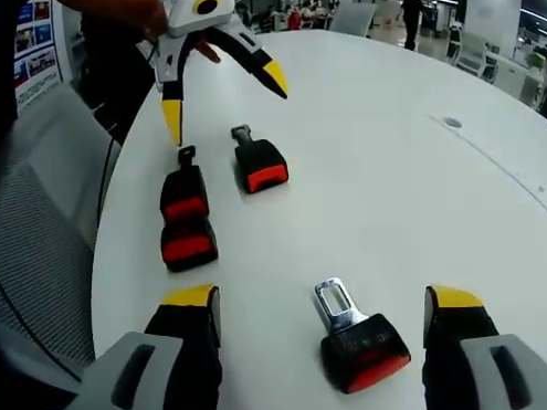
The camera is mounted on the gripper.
[request] Depth to point (363, 298), please.
A) 35.5 cm
B) 16.6 cm
C) 76.2 cm
[reply] B) 16.6 cm
[request] Work out how far point (232, 376) is from point (263, 7).
A) 662.9 cm
B) 1021.0 cm
[reply] A) 662.9 cm
[request] how far away is point (162, 279) from the camera in this shot
A) 194.8 cm
B) 42.8 cm
C) 91.3 cm
D) 20.1 cm
[reply] D) 20.1 cm
[request] What distance is point (494, 65) from the camera at?
A) 137.1 cm
B) 279.7 cm
[reply] A) 137.1 cm
[request] Along the viewing direction, how far away is point (452, 90)?
A) 46.7 cm
B) 81.0 cm
C) 26.9 cm
D) 140.5 cm
[reply] A) 46.7 cm
[request] Tell me the distance from the viewpoint to point (354, 272).
A) 37.2 cm
B) 18.3 cm
C) 9.0 cm
D) 4.4 cm
[reply] B) 18.3 cm
